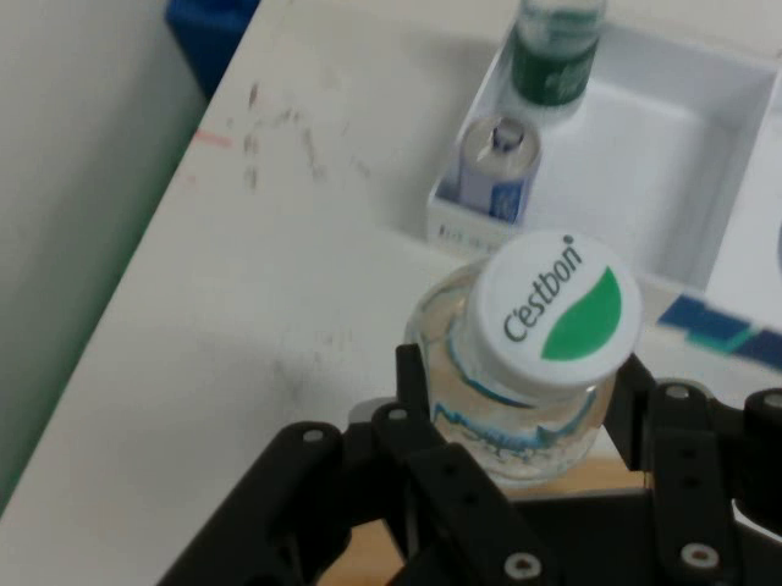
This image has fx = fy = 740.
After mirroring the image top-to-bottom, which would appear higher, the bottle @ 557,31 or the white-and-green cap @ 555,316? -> The white-and-green cap.
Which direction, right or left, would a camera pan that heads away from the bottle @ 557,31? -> Left.
